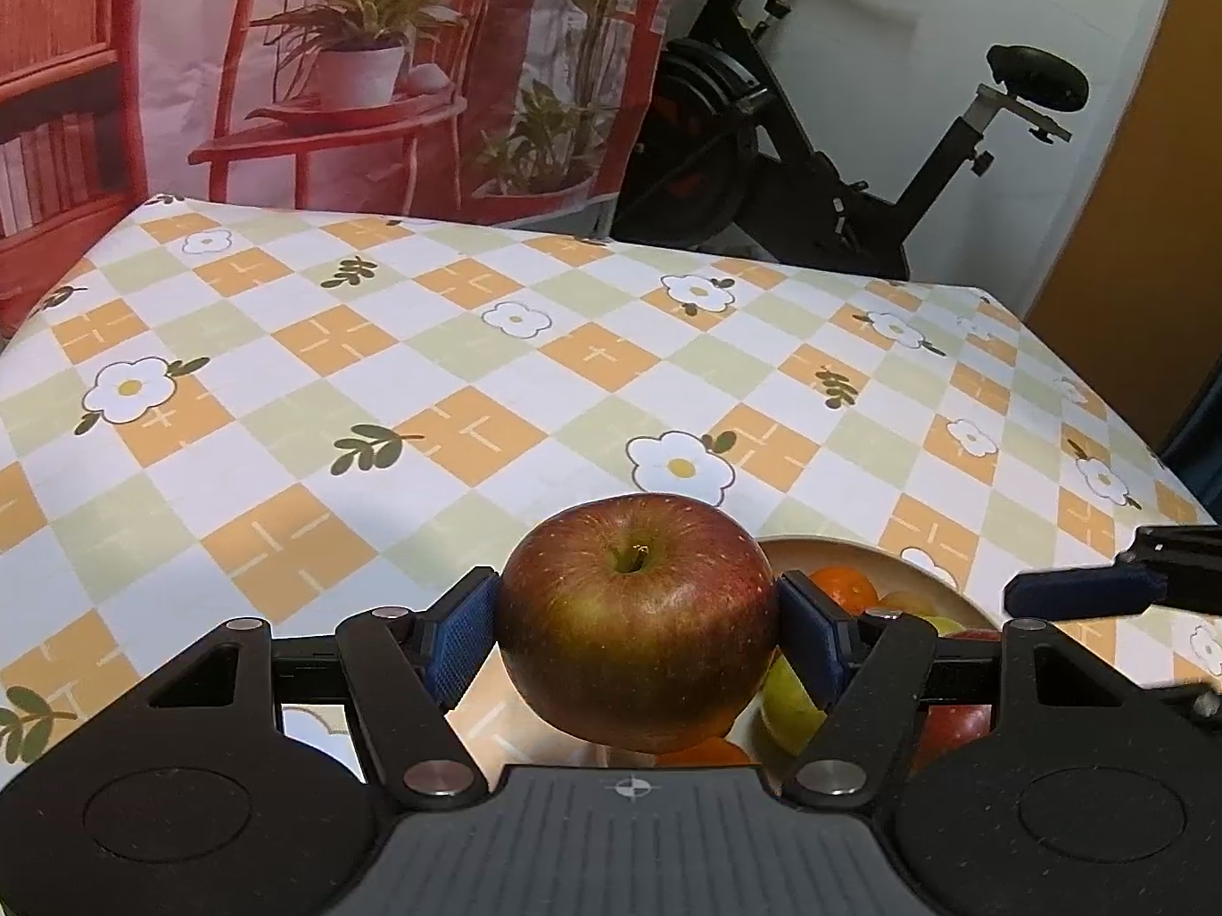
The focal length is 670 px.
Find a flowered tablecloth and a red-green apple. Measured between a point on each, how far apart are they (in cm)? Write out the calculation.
Flowered tablecloth: pixel (468, 374), depth: about 35.8 cm
Red-green apple: pixel (639, 651), depth: about 12.2 cm
Offset in the image plane: about 11.6 cm
Depth offset = 35.8 - 12.2 = 23.6 cm
Straight-line distance = sqrt(offset in the image plane^2 + depth offset^2) = sqrt(11.6^2 + 23.6^2) = 26.3 cm
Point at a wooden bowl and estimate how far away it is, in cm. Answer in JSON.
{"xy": [862, 555], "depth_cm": 28.1}
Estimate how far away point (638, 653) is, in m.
0.12
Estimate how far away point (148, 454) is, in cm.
25.4
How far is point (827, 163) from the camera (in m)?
1.11
